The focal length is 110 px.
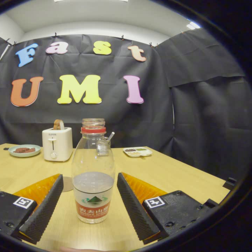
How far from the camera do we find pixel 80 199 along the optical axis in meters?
0.114

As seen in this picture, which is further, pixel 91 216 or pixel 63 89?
pixel 63 89

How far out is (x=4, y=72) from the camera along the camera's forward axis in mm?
508

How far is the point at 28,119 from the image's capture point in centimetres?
64.2

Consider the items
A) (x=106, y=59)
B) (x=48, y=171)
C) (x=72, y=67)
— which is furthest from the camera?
(x=106, y=59)

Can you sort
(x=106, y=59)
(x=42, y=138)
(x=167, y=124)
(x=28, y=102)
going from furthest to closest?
(x=167, y=124)
(x=106, y=59)
(x=28, y=102)
(x=42, y=138)

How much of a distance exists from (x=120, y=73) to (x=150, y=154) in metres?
0.795

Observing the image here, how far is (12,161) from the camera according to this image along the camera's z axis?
0.293m

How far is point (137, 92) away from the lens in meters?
0.976

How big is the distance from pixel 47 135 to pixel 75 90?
548 millimetres

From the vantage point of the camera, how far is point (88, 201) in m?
0.113

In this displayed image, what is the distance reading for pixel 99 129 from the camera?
0.448 ft

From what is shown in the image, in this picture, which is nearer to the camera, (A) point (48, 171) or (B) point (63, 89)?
(A) point (48, 171)

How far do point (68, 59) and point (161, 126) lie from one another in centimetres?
110.5

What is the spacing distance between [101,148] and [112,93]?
32.94 inches

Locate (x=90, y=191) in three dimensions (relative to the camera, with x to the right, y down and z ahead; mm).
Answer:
(-36, 92, 113)

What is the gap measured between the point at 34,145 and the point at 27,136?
21.8 centimetres

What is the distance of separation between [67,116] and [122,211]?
0.779m

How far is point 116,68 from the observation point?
36.69 inches

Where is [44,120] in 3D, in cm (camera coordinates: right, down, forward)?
(-59.4, -5.6, 69.1)

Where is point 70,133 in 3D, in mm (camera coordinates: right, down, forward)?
(-281, 46, 537)

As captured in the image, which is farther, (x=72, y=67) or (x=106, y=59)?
(x=106, y=59)

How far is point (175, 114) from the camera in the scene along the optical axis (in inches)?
43.16
